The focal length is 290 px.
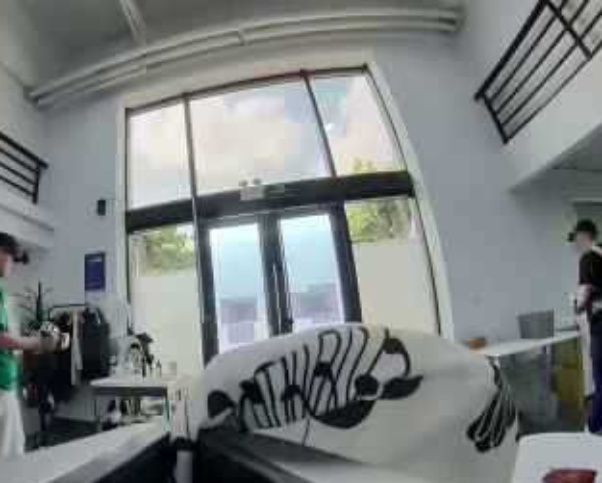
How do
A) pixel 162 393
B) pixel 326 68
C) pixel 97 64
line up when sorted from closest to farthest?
pixel 162 393, pixel 97 64, pixel 326 68

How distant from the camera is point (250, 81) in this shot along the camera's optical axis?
12.346ft

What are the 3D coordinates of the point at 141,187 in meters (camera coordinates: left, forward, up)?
(1.896, 3.201, 0.725)

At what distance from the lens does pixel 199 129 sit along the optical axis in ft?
11.557

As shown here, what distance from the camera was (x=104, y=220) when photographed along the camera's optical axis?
2.753 meters

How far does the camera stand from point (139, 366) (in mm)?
2035

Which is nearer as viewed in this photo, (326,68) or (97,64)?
(97,64)

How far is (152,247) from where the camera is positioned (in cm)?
303.2

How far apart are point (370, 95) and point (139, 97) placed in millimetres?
3041

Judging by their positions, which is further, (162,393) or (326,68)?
(326,68)

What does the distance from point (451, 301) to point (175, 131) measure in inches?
144.24

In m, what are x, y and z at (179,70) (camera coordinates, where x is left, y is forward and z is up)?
(1.416, 3.412, 2.334)

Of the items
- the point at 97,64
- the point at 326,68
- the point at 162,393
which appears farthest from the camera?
the point at 326,68

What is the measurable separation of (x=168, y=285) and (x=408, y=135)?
10.362ft

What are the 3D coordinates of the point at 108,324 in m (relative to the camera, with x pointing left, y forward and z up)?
(1.846, 2.337, -0.806)

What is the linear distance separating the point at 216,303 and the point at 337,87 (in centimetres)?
319.2

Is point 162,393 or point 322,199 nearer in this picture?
point 162,393

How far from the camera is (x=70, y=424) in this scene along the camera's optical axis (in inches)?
77.86

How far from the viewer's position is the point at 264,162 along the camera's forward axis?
11.372 ft

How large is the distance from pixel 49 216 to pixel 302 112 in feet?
11.147

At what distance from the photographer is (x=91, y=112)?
3.137 metres

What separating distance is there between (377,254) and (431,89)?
2182mm

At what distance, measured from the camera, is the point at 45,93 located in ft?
9.261
